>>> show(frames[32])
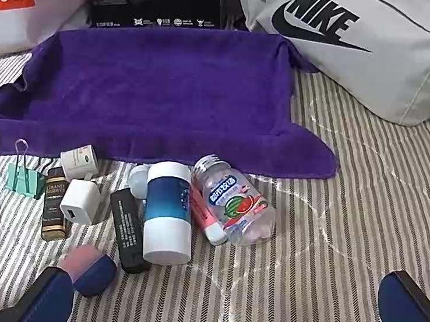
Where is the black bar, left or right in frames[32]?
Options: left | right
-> left
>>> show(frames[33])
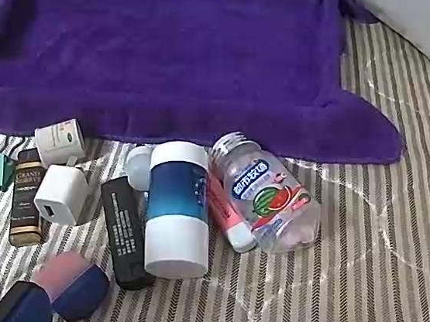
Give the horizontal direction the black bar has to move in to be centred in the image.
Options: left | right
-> right
